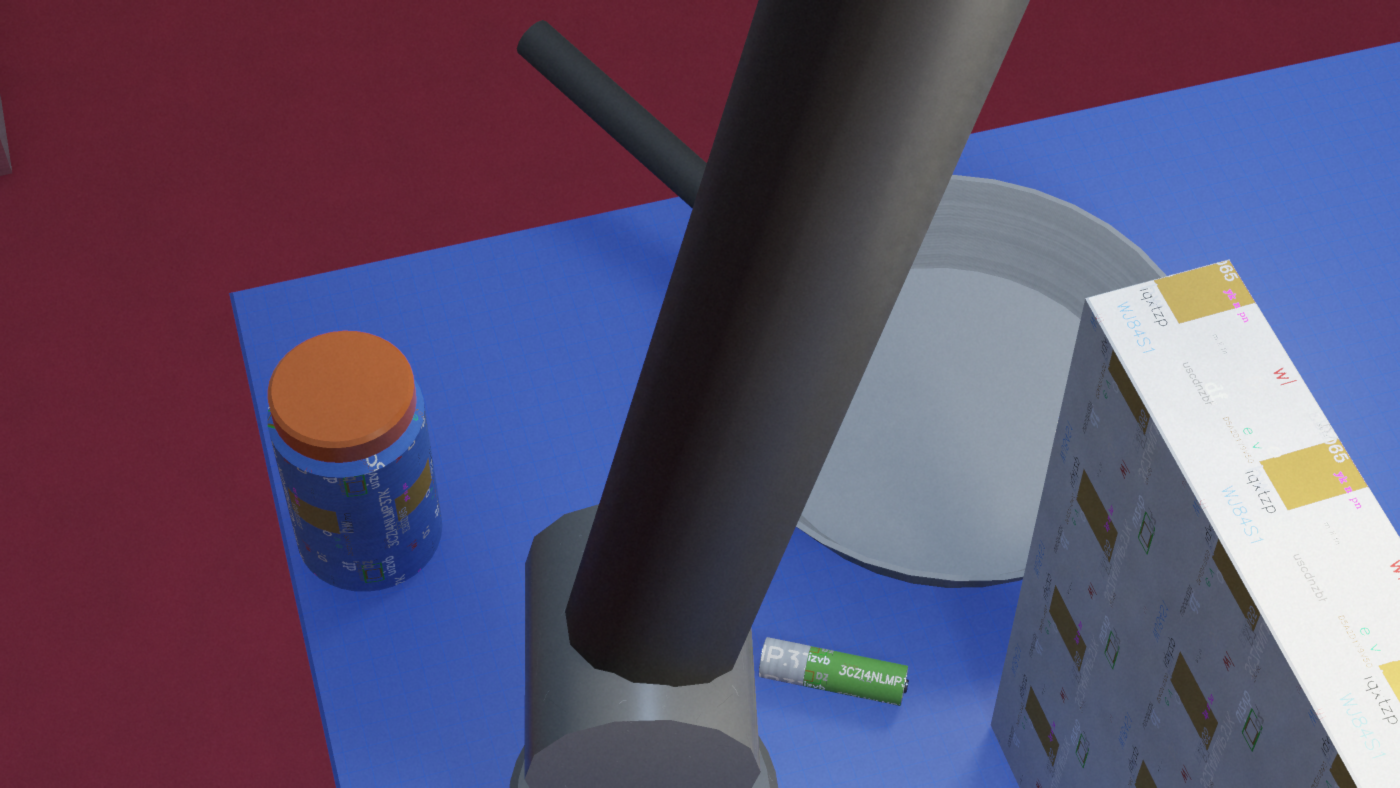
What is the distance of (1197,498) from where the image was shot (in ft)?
2.423

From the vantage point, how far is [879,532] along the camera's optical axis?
108.8 centimetres

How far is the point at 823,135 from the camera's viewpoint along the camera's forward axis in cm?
60.7

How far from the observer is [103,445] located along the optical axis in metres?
1.998

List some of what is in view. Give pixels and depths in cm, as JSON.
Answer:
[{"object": "jar", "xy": [355, 460], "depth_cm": 98.6}]

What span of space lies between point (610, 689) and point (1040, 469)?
347mm

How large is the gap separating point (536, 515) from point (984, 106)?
1.241 metres

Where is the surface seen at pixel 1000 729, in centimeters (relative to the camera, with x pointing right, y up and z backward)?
(13.2, -14.7, -101.9)

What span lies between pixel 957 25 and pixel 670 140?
59.6 cm

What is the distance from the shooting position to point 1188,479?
0.743 meters

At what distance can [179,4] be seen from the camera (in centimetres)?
231.7

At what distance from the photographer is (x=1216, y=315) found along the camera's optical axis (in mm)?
782

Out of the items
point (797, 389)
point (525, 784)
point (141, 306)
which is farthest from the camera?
point (141, 306)

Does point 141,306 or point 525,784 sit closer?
point 525,784

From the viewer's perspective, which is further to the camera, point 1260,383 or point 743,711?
point 743,711

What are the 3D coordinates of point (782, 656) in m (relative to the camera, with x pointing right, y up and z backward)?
(0.037, -0.117, -1.032)

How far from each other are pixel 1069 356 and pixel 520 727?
33.4cm

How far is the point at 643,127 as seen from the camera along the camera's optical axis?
116.4 cm
